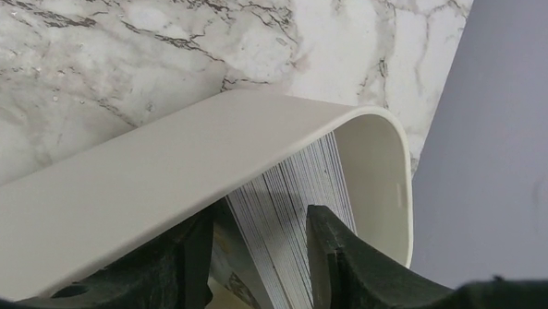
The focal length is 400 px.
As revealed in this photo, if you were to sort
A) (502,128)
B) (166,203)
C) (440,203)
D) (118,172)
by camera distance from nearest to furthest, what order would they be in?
(166,203), (118,172), (502,128), (440,203)

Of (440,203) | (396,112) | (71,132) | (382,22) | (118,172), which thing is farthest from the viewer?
(440,203)

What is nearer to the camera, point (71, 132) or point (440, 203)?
point (71, 132)

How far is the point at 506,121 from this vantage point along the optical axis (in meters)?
0.313

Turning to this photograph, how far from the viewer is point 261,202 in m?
0.145

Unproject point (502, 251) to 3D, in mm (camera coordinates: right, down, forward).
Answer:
(171, 73, 295)

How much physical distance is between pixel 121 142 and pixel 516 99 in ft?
0.976

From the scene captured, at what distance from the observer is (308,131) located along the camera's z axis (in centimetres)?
12.4

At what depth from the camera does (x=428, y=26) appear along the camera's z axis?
288 millimetres

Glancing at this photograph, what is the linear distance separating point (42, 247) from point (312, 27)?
0.555ft

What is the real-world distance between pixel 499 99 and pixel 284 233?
10.03 inches

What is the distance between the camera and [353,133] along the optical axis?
0.511ft

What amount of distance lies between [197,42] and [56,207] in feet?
0.307

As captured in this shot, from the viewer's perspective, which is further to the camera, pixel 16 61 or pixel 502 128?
pixel 502 128

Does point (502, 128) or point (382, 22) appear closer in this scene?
point (382, 22)

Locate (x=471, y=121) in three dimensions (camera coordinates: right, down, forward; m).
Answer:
(0.166, -0.028, 0.333)

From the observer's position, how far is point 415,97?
0.297 metres

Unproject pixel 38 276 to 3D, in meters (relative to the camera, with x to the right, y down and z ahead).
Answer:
(-0.051, 0.027, 0.087)

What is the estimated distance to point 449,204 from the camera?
331 millimetres

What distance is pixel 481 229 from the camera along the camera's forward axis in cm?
30.9

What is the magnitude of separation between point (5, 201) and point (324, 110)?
0.350ft

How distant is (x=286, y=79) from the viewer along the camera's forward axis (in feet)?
0.699

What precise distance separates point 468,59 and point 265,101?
0.862 feet
